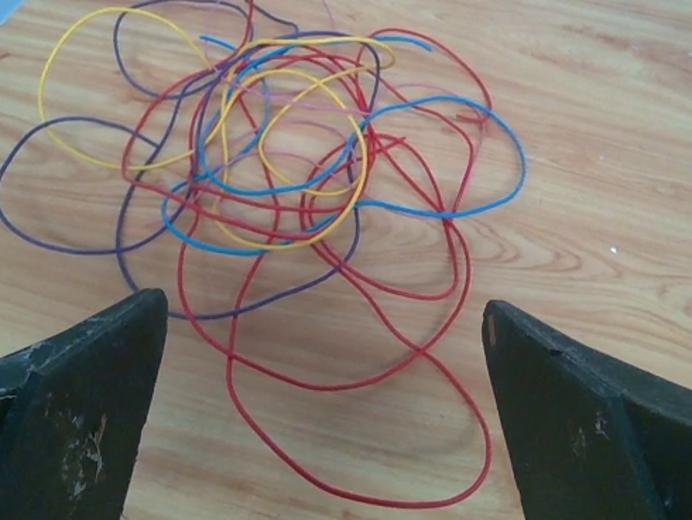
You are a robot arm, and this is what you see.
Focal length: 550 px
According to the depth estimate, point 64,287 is 23.0 centimetres from the camera.
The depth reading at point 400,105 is 30.6 centimetres.
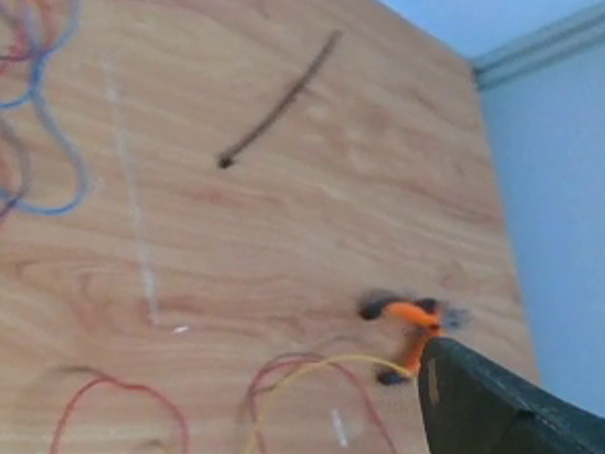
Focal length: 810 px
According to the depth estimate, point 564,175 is 97.1 centimetres from the camera.
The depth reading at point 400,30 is 84.3 centimetres.
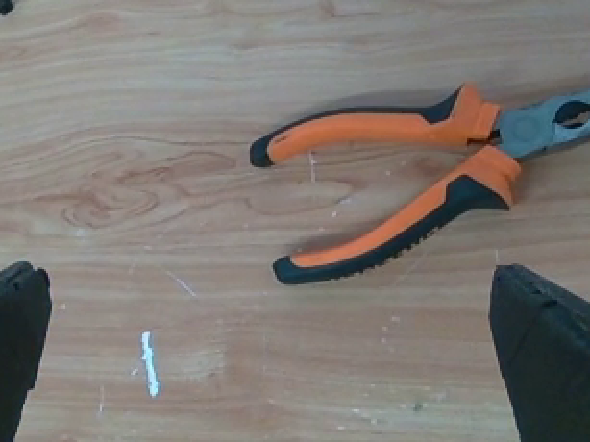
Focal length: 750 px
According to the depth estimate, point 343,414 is 28.0 centimetres from the camera.
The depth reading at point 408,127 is 27.7 centimetres.
